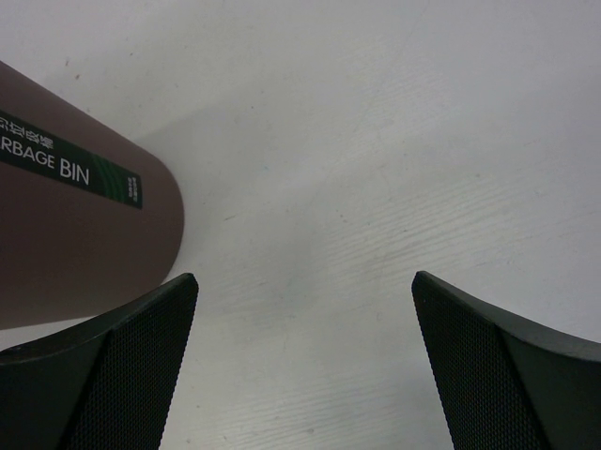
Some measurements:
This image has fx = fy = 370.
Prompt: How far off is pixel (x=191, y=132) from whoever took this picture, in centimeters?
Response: 33.7

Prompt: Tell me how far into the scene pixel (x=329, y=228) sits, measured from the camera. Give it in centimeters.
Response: 28.6

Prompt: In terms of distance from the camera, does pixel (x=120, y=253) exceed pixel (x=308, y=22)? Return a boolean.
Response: False

